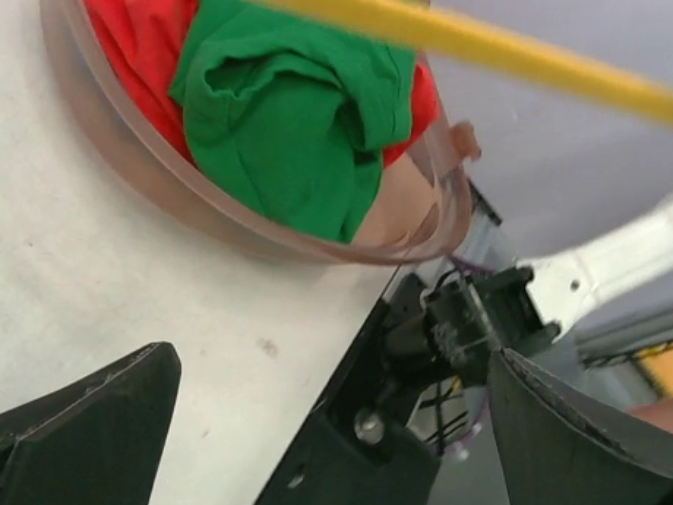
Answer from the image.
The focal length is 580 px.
Hey, which is nearer the camera, the spot at (76, 504) or the spot at (202, 267)? -> spot at (76, 504)
Is the spot at (250, 180) or is the spot at (660, 38) the farther one from the camera? -> spot at (660, 38)
Compute the depth of the spot at (139, 47) in camera coordinates. (Unit: centimetres) Just the number. -> 39.3
Tell me the distance from the camera to the spot at (130, 259). (Unit: centimetres) Just the number. -> 40.3
Distance, the spot at (130, 259) to the spot at (660, 38), in centimetres? Just the number. -> 52.7
Where along the depth axis is the spot at (435, 340), counting from the camera, in centimetres? Just the number. -> 44.9
What's the distance between the spot at (250, 180) and the spot at (202, 267), in centimetres? Just the number. -> 7.8
